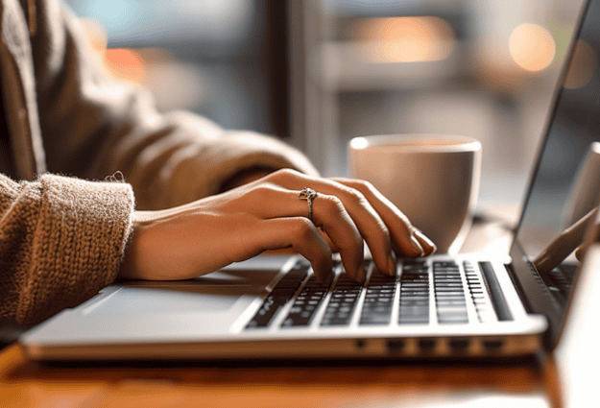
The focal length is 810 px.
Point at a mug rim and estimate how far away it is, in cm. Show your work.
Pixel: (415, 147)
Endpoints: (348, 143), (480, 143)
Span in the image = 480 - 348 = 132 px
Real span: about 8.7 cm
Depth = focal length * real span / span in the image = 810 * 8.7 / 132 = 53.4 cm
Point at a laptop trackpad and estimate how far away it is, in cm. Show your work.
Pixel: (184, 294)
Endpoints: (83, 311), (276, 273)
Span in the image = sqrt((276 - 83)^2 + (311 - 273)^2) = 197 px
Real span: about 9.7 cm
Depth = focal length * real span / span in the image = 810 * 9.7 / 197 = 39.9 cm
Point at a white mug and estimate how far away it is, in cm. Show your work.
Pixel: (424, 180)
Endpoints: (355, 137), (473, 212)
Span in the image = sqrt((473 - 355)^2 + (212 - 137)^2) = 140 px
Real span: about 8.6 cm
Depth = focal length * real span / span in the image = 810 * 8.6 / 140 = 49.8 cm
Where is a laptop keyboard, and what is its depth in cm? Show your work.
Pixel: (376, 297)
Endpoints: (259, 308), (484, 291)
Span in the image = sqrt((484 - 259)^2 + (308 - 291)^2) = 226 px
Real span: about 10.5 cm
Depth = focal length * real span / span in the image = 810 * 10.5 / 226 = 37.6 cm
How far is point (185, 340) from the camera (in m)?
0.335
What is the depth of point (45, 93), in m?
0.710
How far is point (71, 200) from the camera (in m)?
0.406
